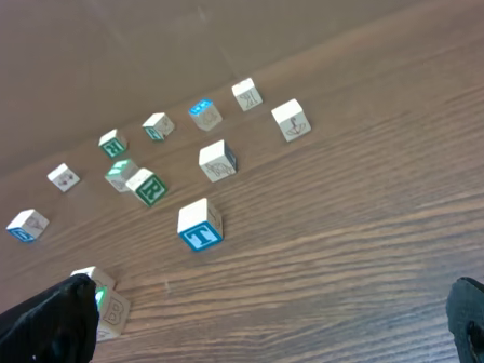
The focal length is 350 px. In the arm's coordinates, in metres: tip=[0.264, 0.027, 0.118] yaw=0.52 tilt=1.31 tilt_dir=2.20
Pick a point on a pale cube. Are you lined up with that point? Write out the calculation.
Pale cube: pixel (217, 159)
Where the gripper would land if it went straight down: below the picture
Offset right in the picture: about -0.120 m
Offset up in the picture: about 0.237 m
Picture right, in the arm's axes = (cos(yaw), sin(yaw)) = (cos(0.52), sin(0.52)) = (0.868, 0.497)
Picture up, in the arm's axes = (-sin(yaw), cos(yaw)) = (-0.497, 0.868)
Move = offset right * picture right + offset up * picture up = -0.120 * (0.868, 0.497) + 0.237 * (-0.497, 0.868) = (-0.222, 0.146) m
Target = tip + move = (0.264, 0.027) + (-0.222, 0.146) = (0.042, 0.173) m
Length of the move = sqrt((-0.222)^2 + 0.146^2) = 0.266 m
Lined up (within 0.02 m)? 0.266 >= 0.02, so no
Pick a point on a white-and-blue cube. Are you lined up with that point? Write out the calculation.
White-and-blue cube: pixel (203, 112)
Where the gripper would land if it went straight down: below the picture
Offset right in the picture: about -0.163 m
Offset up in the picture: about 0.357 m
Picture right, in the arm's axes = (cos(yaw), sin(yaw)) = (cos(0.52), sin(0.52)) = (0.868, 0.497)
Picture up, in the arm's axes = (-sin(yaw), cos(yaw)) = (-0.497, 0.868)
Move = offset right * picture right + offset up * picture up = -0.163 * (0.868, 0.497) + 0.357 * (-0.497, 0.868) = (-0.319, 0.229) m
Target = tip + move = (0.264, 0.027) + (-0.319, 0.229) = (-0.055, 0.256) m
Length of the move = sqrt((-0.319)^2 + 0.229^2) = 0.393 m
Lined up (within 0.02 m)? 0.393 >= 0.02, so no
